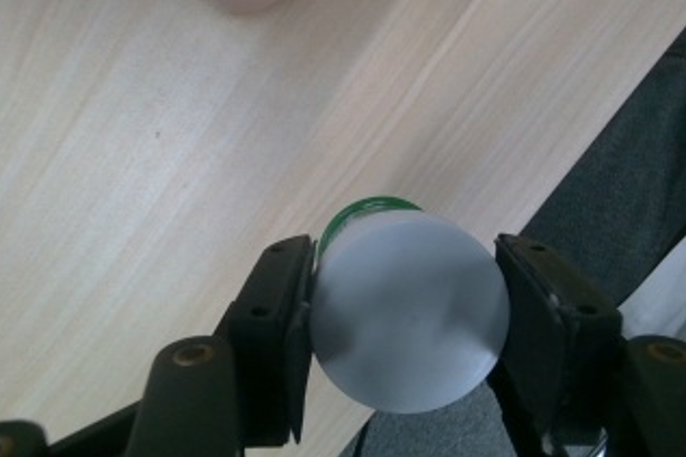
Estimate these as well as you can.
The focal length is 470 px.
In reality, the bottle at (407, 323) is 3.9 cm wide.
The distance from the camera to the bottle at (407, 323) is 9.1 cm.
